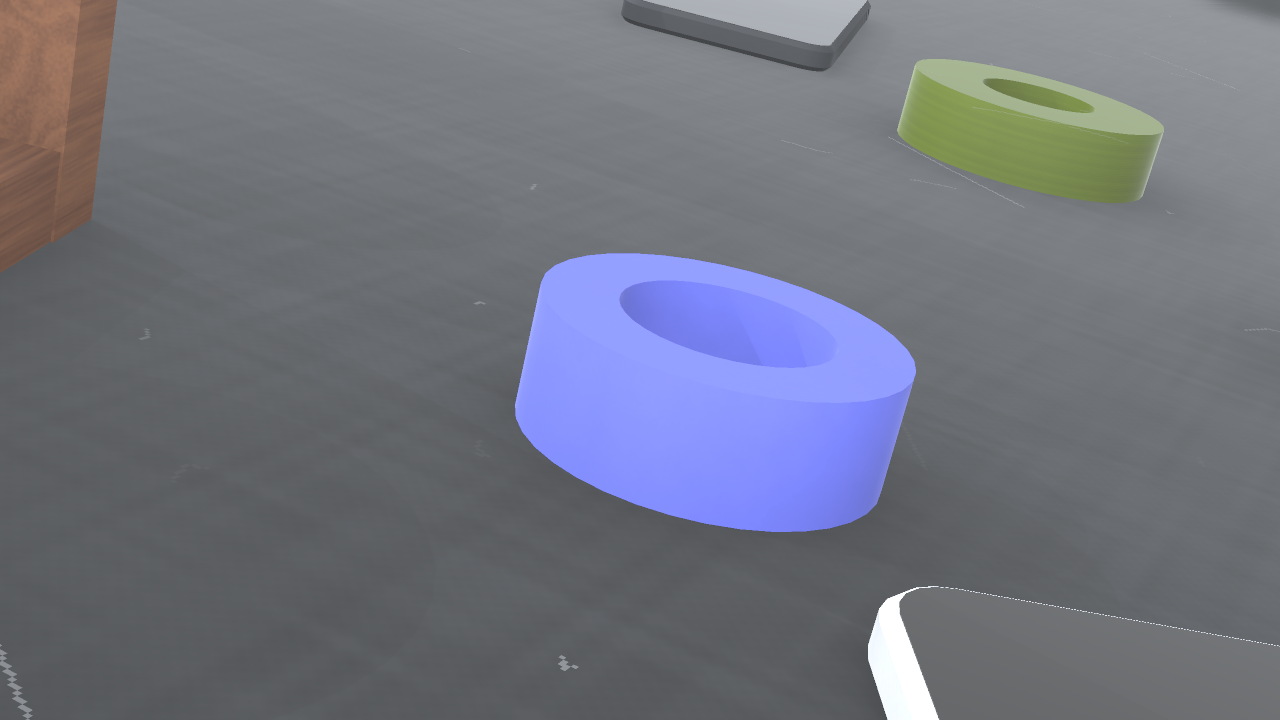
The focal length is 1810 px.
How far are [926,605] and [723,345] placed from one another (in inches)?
2.93

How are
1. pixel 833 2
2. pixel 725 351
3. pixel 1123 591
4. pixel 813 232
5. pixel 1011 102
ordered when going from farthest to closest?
1. pixel 833 2
2. pixel 1011 102
3. pixel 813 232
4. pixel 725 351
5. pixel 1123 591

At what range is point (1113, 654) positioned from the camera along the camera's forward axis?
20.9cm

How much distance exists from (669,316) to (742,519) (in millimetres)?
44

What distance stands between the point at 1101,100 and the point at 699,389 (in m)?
0.321

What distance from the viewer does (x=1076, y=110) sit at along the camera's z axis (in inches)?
20.13

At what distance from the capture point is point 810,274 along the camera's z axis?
1.172 ft

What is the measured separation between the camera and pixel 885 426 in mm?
246

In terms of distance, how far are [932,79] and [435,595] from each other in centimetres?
31.8

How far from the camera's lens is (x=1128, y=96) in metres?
0.663

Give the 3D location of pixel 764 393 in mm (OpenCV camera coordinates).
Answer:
(16, 4, 233)

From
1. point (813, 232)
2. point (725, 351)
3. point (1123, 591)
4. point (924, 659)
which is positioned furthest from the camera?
point (813, 232)

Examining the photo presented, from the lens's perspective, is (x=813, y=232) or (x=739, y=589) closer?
(x=739, y=589)

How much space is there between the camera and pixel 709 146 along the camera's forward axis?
44.1 cm

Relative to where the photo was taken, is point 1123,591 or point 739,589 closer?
point 739,589

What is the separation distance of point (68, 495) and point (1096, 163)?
332 mm

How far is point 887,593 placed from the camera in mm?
231

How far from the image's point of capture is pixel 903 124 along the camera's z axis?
0.502 metres

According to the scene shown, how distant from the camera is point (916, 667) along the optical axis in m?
0.196

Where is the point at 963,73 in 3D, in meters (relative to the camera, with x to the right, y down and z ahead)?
(0.091, -0.080, 0.508)

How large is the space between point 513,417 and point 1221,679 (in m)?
0.102

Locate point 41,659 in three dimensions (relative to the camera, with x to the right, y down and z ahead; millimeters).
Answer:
(-58, 29, 176)

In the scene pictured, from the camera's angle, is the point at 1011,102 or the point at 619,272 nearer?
the point at 619,272
